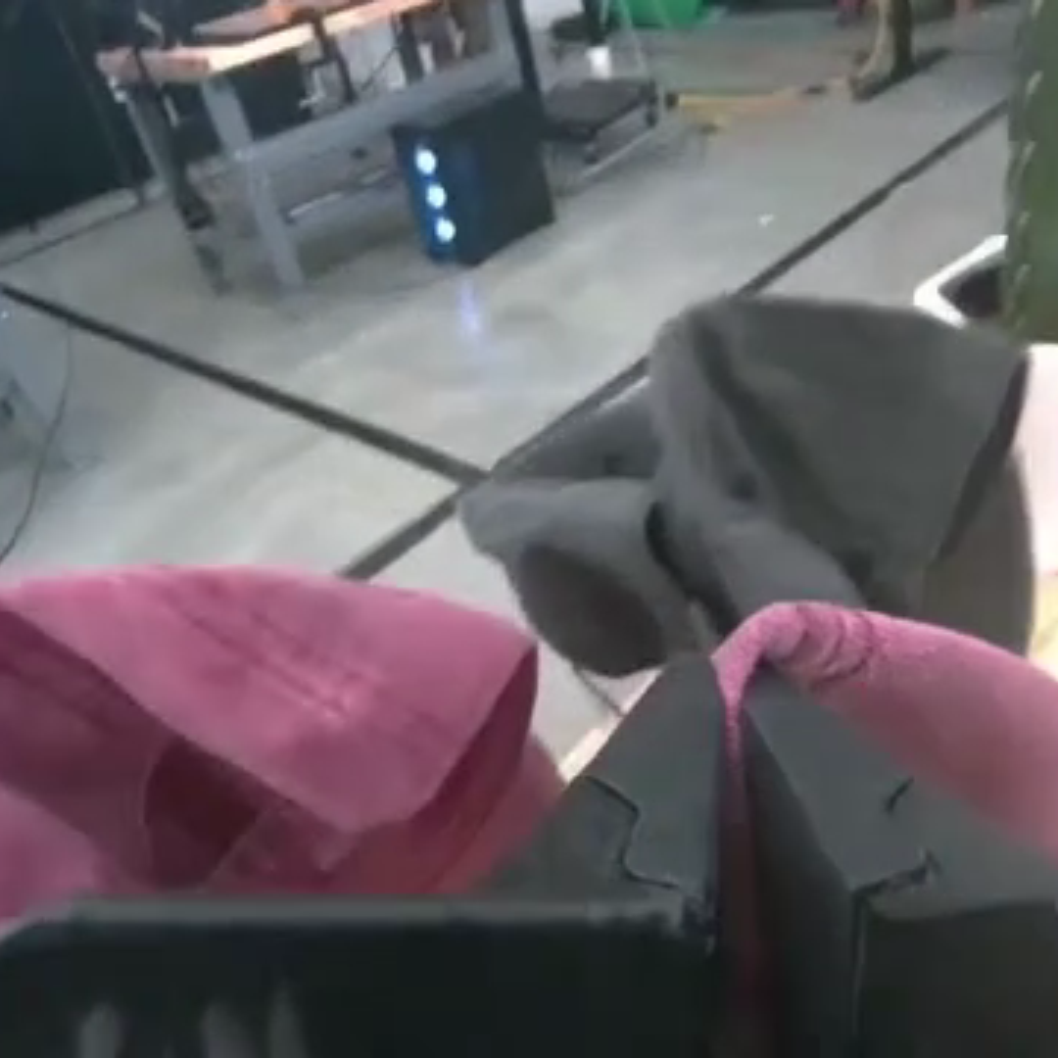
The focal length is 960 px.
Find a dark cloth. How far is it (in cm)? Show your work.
Position in the image: (797, 474)
Opposite edges: (464, 499), (1016, 467)
Span in pixels = sqrt((1016 - 464)**2 + (499 - 467)**2) = 553 px
Physical span ~ 21.6 cm
Depth = focal length * physical span / span in pixels = 960 * 21.6 / 553 = 37.5 cm
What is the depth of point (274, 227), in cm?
310.0
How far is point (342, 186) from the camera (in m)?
3.461
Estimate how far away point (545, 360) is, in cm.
273.5
